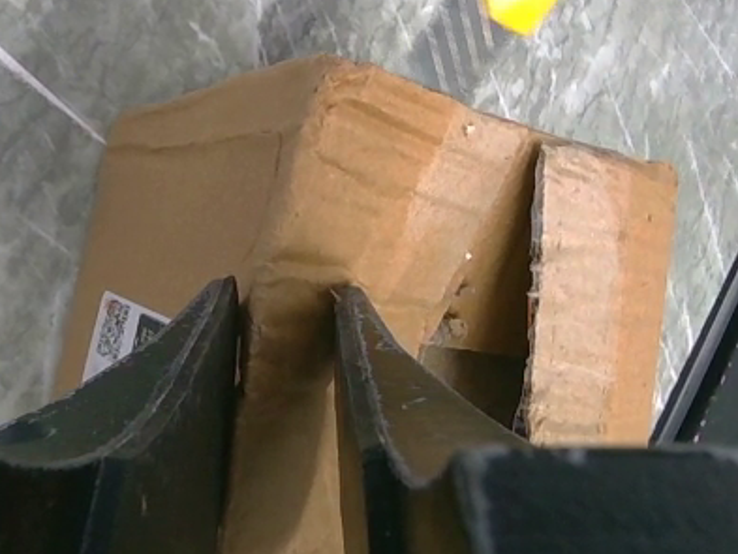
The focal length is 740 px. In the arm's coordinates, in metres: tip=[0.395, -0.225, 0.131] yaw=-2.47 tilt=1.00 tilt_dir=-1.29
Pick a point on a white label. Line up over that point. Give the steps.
White label: at (117, 322)
Spot straight below the gripper: (285, 300)
Gap right in the image ≈ -0.017 m
Gap up in the image ≈ -0.011 m
Image right, in the arm's axes = (cos(yaw), sin(yaw)) = (cos(-2.47), sin(-2.47)) = (-0.783, -0.622)
Image up, in the arm's axes = (-sin(yaw), cos(yaw)) = (0.622, -0.783)
Move = gap right * image right + gap up * image up = -0.017 * (-0.783, -0.622) + (-0.011) * (0.622, -0.783) = (0.006, 0.019) m
Goal = tip + move = (0.395, -0.225) + (0.006, 0.019) = (0.401, -0.206) m
Length of the move = sqrt(0.006^2 + 0.019^2) = 0.01992 m
Lined up to begin with (within 0.02 m)? 0.01992 < 0.02, so yes
